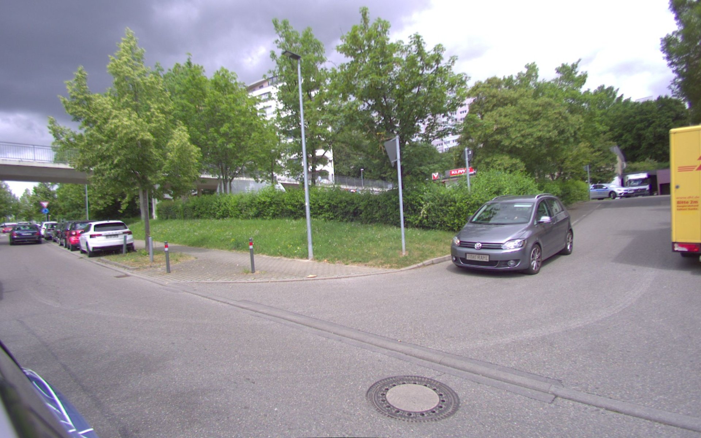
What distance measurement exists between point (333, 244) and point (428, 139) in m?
5.44

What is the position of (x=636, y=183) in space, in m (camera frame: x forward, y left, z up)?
(56.39, -45.06, 5.14)

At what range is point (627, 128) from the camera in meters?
76.2

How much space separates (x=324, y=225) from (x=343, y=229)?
4.65 feet

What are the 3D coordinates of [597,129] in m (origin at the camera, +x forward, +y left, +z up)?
(19.53, -13.55, 4.61)

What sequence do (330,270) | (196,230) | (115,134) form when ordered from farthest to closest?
(196,230)
(115,134)
(330,270)

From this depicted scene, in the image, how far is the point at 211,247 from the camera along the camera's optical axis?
15811mm

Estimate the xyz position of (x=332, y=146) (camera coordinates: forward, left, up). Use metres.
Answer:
(18.07, 0.63, 3.45)

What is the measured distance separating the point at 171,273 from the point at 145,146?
6.79 metres

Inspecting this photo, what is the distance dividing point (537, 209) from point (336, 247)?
5660mm

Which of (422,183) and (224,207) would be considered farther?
(224,207)

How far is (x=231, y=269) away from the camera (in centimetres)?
1028

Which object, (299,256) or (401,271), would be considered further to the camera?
(299,256)

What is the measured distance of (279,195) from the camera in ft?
61.3

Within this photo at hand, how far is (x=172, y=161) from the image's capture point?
12.6 metres

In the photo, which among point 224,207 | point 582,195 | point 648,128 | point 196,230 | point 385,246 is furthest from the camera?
point 648,128

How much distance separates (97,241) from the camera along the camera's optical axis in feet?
50.1

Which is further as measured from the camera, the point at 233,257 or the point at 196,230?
the point at 196,230

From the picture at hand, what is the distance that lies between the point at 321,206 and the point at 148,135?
22.9 feet

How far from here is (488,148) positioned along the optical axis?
1656 centimetres

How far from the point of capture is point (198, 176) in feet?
49.8

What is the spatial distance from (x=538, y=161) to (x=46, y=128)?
2043 cm

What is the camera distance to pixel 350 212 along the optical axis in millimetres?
14919
